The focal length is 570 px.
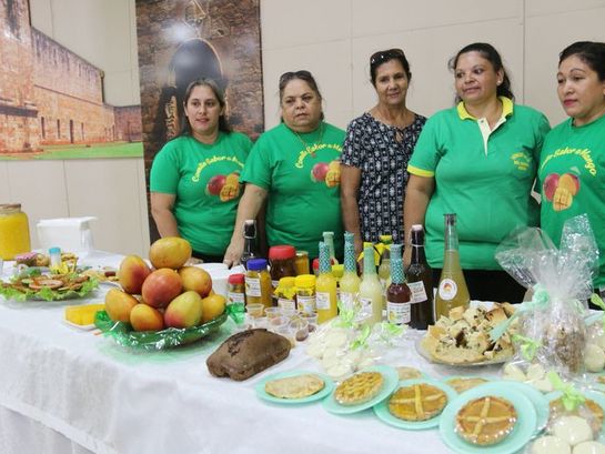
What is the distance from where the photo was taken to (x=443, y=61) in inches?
112

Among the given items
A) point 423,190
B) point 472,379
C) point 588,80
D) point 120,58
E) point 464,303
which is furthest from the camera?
point 120,58

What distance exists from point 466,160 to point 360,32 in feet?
4.46

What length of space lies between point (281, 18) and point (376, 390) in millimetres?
2763

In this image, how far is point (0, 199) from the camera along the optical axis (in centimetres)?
529

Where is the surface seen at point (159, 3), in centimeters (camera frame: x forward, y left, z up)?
(377, 95, 148)

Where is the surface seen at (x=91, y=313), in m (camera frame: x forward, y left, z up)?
(1.57, 0.58, -0.24)

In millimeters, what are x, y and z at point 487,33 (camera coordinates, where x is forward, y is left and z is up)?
(2689, -886, 923)

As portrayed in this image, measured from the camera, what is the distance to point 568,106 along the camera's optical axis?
186cm

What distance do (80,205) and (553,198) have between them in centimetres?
382

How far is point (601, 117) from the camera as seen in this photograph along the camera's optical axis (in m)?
1.84

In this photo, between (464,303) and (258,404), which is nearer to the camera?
(258,404)

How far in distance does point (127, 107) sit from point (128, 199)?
681mm

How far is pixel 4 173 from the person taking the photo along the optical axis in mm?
5174

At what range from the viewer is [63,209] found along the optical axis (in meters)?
4.78

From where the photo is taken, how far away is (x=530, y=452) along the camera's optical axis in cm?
83

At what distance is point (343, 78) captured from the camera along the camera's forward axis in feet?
10.4

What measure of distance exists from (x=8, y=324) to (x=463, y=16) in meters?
2.36

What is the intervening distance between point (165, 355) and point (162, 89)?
2879mm

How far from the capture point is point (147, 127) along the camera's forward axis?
155 inches

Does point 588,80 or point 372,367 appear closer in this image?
point 372,367

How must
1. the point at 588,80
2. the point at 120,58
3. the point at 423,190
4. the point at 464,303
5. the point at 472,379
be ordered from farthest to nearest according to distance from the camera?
the point at 120,58 > the point at 423,190 > the point at 588,80 > the point at 464,303 > the point at 472,379

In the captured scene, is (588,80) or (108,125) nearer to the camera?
(588,80)
